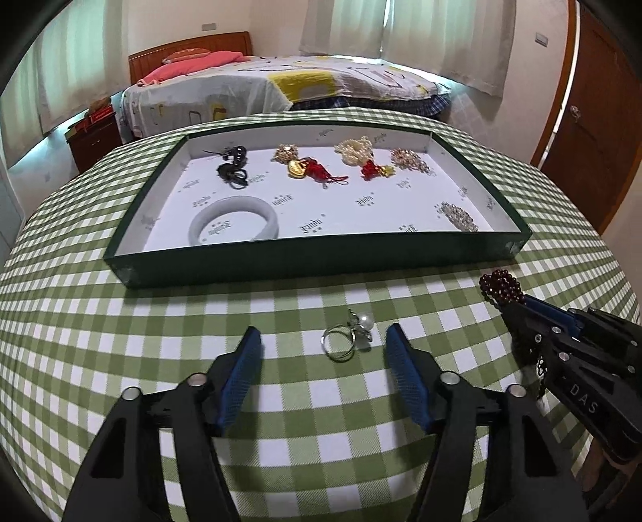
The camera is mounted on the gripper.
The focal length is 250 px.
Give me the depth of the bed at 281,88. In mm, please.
449 millimeters
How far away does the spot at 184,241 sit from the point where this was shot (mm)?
168 millimeters
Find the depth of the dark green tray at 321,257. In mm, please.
140 millimeters
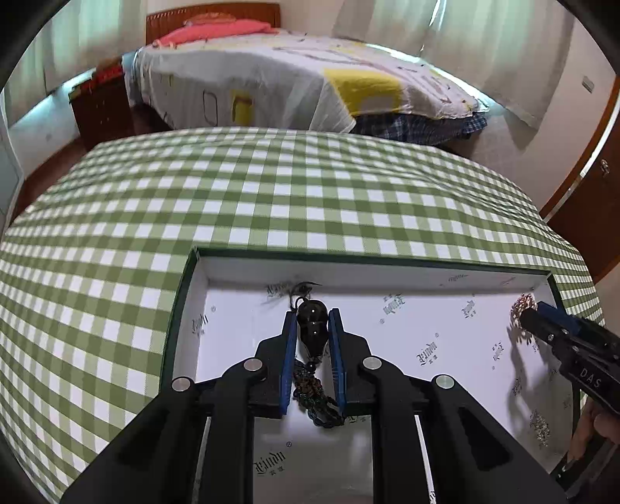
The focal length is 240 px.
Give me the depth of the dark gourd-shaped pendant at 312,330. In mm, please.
118 millimeters
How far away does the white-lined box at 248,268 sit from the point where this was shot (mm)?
129 millimeters
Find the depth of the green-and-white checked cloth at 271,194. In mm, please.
199 millimeters
